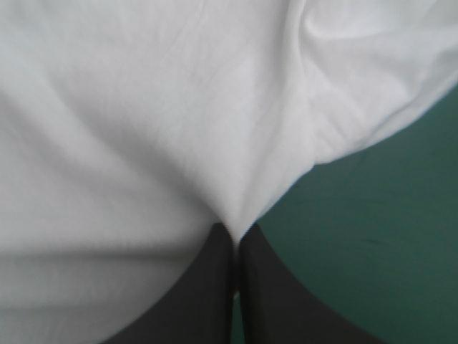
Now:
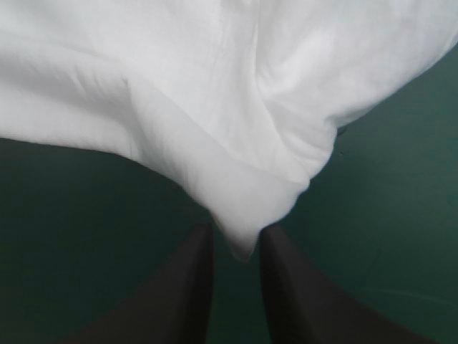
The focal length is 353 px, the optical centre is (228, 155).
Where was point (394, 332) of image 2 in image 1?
on the gripper
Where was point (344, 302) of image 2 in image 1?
on the gripper
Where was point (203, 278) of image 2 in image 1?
on the gripper
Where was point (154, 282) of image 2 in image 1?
on the gripper
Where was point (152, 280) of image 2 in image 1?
on the gripper
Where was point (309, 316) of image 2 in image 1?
on the gripper
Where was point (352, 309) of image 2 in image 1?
on the gripper
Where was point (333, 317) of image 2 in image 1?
on the gripper
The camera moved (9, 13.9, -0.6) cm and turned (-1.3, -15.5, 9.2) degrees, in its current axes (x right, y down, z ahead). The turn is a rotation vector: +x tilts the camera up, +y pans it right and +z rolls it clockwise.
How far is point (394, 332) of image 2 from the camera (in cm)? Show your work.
Match in image 1: it moves with the camera, so can't triangulate
Estimated depth ≈ 6.1 cm
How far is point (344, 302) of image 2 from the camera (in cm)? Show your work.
Match in image 1: it moves with the camera, so can't triangulate
Estimated depth ≈ 7.3 cm
